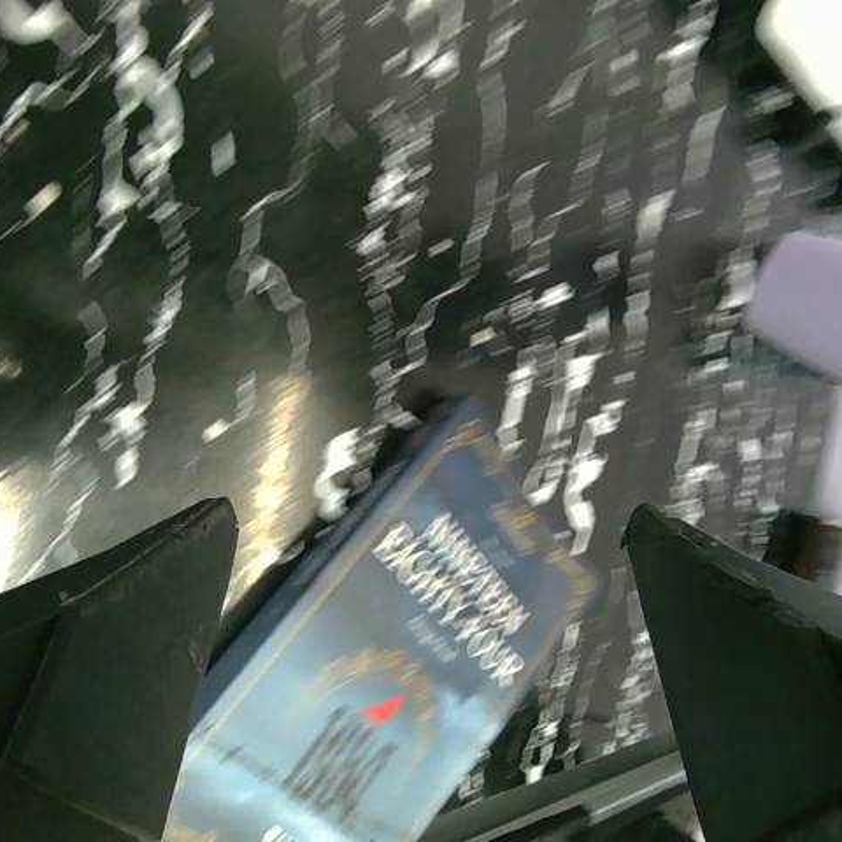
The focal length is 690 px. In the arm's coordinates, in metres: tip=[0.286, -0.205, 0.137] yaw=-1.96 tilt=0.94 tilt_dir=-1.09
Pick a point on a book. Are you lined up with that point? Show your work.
Book: pixel (388, 662)
Going straight down, the gripper lands at: (197, 425)
Gap right in the picture ≈ 0.072 m
Gap up in the picture ≈ -0.111 m
Picture right, in the arm's axes = (cos(yaw), sin(yaw)) = (cos(-1.96), sin(-1.96)) = (-0.379, -0.925)
Picture up, in the arm's axes = (-sin(yaw), cos(yaw)) = (0.925, -0.379)
Move = gap right × picture right + gap up × picture up = 0.072 × (-0.379, -0.925) + (-0.111) × (0.925, -0.379) = (-0.130, -0.025) m
Goal = tip + move = (0.286, -0.205) + (-0.130, -0.025) = (0.156, -0.230) m
Length of the move = √((-0.130)² + (-0.025)²) = 0.132 m
Lined up (within 0.02 m)? 0.132 ≥ 0.02, so no
